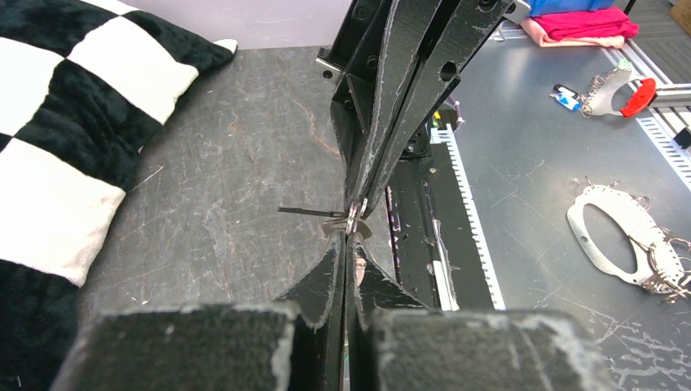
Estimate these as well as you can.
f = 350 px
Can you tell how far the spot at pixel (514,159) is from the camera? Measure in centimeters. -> 58.2 centimeters.
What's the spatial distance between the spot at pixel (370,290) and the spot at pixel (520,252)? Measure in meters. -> 0.458 meters.
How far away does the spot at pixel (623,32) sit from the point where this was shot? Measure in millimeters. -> 767 millimeters.
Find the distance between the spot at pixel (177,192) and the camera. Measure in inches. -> 22.0 inches.
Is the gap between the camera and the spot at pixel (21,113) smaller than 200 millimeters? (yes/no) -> No.
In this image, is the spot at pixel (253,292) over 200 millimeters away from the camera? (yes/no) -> Yes.
